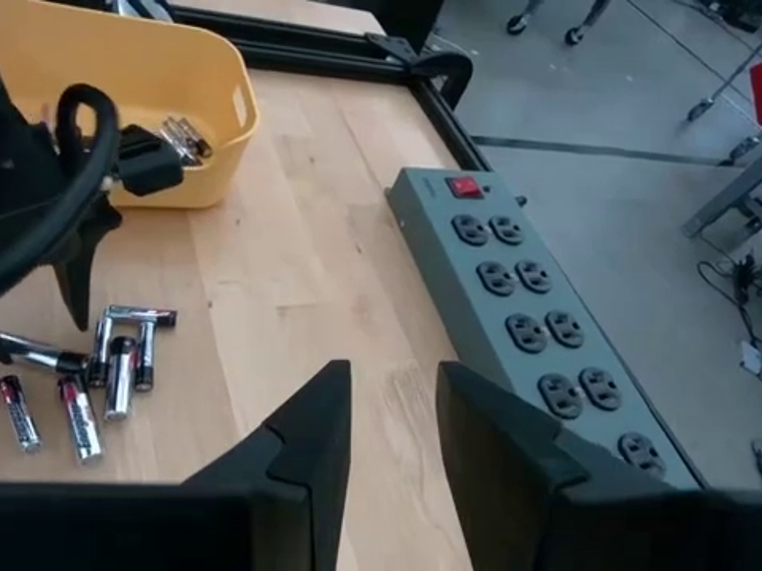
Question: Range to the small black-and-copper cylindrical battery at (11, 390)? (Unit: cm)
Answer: 26.7

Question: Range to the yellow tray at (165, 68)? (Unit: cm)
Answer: 42.3

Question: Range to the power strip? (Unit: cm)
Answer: 36.8

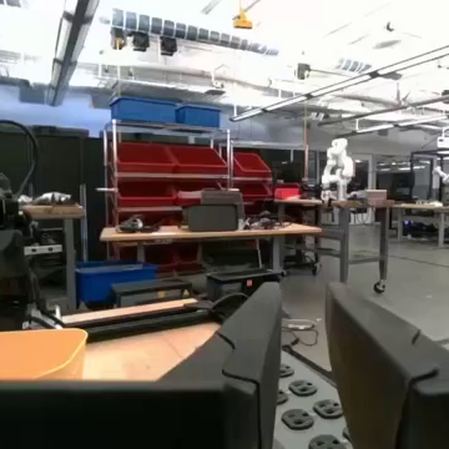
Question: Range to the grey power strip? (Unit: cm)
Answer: 44.1

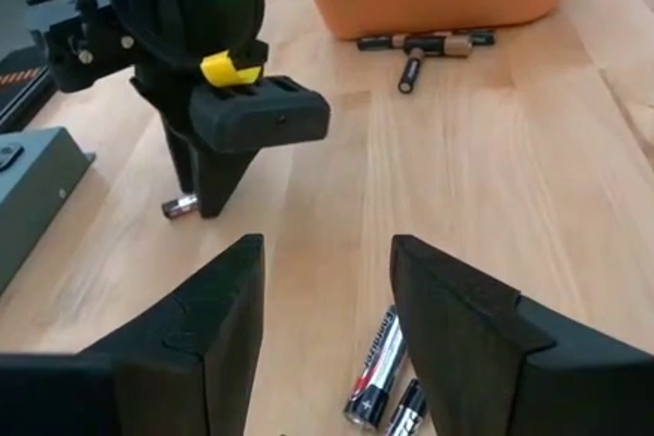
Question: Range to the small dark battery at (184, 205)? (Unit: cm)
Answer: 31.5

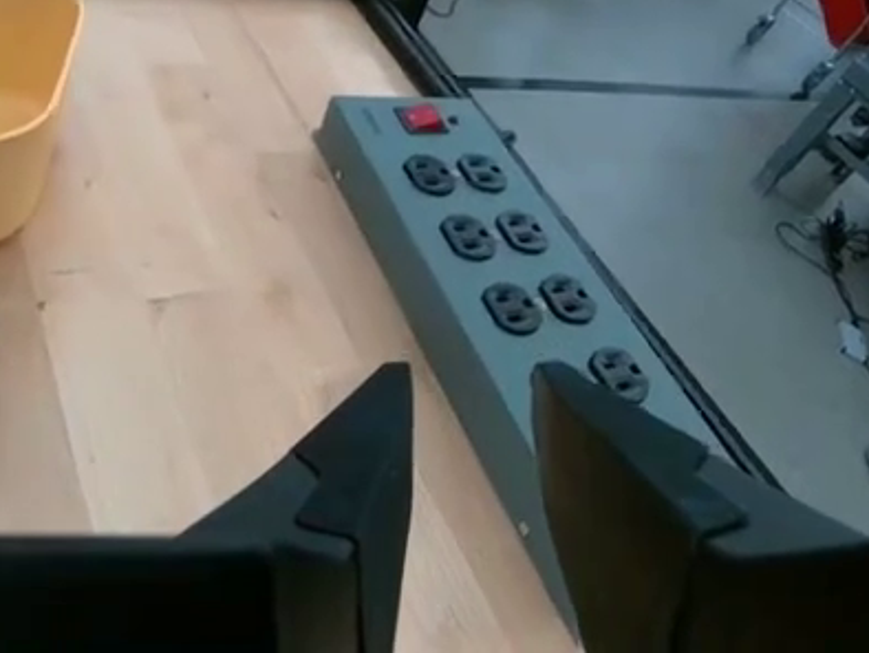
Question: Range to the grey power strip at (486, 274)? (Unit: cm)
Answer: 38.1

